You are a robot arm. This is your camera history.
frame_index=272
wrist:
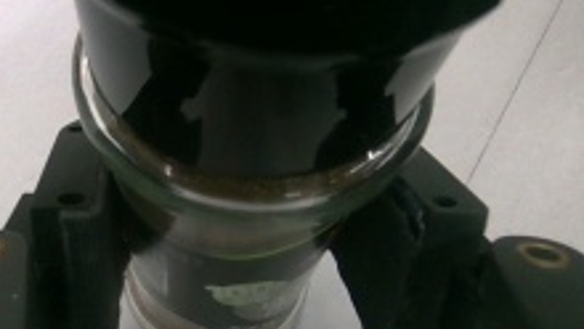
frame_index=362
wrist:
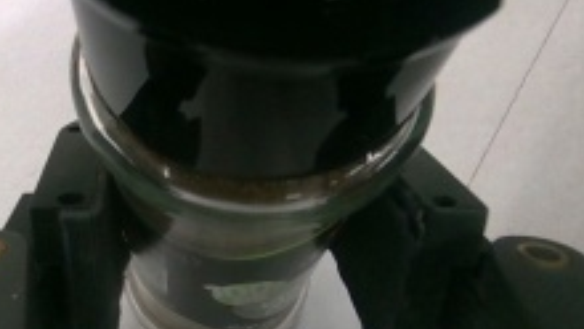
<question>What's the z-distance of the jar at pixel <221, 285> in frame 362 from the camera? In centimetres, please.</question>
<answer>8 centimetres</answer>
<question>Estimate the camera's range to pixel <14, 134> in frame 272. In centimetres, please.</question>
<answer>15 centimetres</answer>
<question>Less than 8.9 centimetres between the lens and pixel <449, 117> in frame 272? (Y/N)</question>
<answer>N</answer>
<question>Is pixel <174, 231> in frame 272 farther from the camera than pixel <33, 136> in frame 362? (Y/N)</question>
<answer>N</answer>
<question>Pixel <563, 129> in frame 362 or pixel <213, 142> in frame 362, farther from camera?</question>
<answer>pixel <563, 129> in frame 362</answer>
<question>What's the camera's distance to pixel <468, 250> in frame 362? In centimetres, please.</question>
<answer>6 centimetres</answer>
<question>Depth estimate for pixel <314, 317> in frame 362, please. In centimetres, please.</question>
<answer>13 centimetres</answer>
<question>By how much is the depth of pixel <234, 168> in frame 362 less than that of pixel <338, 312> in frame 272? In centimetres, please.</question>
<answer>9 centimetres</answer>
